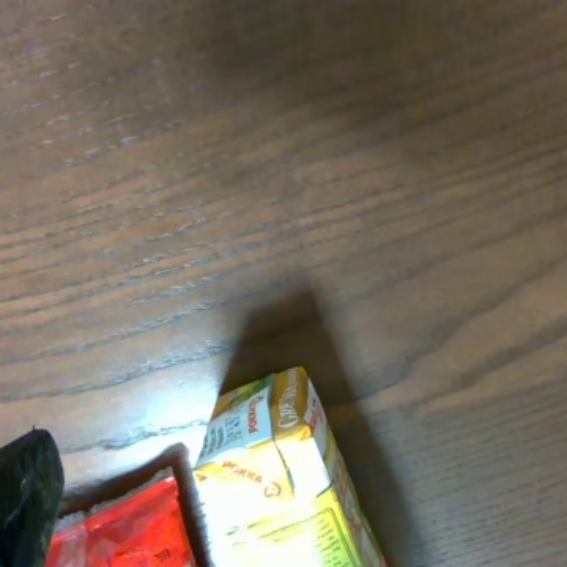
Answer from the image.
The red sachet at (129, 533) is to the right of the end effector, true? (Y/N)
N.
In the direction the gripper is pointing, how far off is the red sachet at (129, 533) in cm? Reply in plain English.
It's 6.1 cm.
